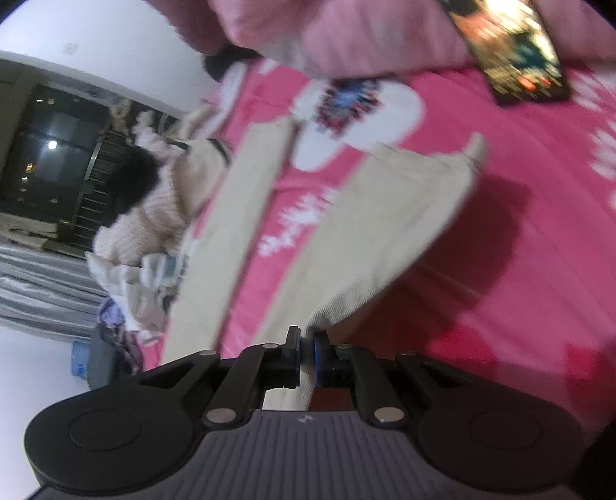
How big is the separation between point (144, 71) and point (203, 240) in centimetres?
165.1

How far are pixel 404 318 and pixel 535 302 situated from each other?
0.094 meters

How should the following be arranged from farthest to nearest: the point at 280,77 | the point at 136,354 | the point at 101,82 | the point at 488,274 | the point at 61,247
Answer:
the point at 61,247
the point at 101,82
the point at 136,354
the point at 280,77
the point at 488,274

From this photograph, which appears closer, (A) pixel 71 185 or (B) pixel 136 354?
(B) pixel 136 354

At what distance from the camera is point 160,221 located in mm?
543

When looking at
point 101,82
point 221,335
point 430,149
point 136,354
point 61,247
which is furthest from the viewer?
point 61,247

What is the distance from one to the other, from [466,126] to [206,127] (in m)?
0.581

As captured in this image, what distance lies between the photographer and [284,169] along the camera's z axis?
0.356 metres

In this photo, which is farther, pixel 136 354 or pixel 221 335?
pixel 136 354

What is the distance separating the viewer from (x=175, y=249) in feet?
1.930

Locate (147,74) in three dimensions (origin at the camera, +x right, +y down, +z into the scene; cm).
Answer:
(-99.5, -119.7, 132.3)

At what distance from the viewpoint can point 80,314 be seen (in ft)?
4.776

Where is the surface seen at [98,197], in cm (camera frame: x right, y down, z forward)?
(-241.2, -76.0, 266.8)

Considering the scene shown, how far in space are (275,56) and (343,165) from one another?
0.166 m

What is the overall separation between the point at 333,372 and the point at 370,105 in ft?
0.918

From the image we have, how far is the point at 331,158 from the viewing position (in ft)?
0.968

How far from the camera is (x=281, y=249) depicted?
1.033 feet

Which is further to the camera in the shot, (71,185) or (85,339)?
(71,185)

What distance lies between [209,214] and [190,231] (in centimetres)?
9.7

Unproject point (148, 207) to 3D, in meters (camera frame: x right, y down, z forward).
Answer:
(-0.321, -0.113, 0.519)

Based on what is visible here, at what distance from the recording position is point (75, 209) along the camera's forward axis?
252.3 cm

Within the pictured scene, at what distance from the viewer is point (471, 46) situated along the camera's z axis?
0.148 meters

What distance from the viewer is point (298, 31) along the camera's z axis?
8.96 inches
